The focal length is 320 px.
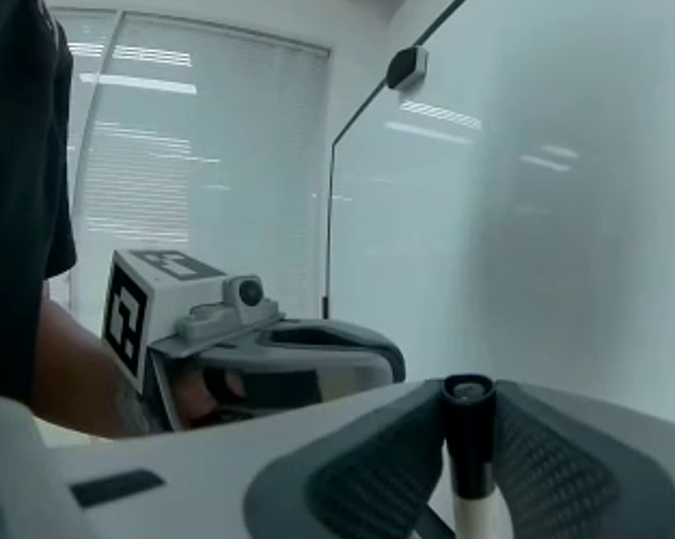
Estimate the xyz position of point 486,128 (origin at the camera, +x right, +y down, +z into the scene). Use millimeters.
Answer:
(177, -178, 352)

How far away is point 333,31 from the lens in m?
1.534

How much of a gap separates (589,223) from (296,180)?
1481 millimetres

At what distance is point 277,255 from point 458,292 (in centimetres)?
124.8

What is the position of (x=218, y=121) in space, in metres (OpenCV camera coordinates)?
(-0.581, -0.651, 1.485)

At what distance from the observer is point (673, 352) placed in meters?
0.147

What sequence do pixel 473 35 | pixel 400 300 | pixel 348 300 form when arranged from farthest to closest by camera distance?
pixel 348 300, pixel 400 300, pixel 473 35

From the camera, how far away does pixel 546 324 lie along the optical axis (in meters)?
0.270

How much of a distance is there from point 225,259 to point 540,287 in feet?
4.743

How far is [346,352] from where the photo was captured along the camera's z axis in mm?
169

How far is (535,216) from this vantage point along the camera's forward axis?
279 mm

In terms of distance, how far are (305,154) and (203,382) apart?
151.9 centimetres

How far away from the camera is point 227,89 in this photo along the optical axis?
1477 millimetres

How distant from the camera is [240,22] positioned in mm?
1423

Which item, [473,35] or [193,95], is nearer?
[473,35]

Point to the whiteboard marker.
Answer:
[473,512]

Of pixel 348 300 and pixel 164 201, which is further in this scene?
pixel 164 201

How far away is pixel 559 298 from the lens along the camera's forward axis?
254 mm
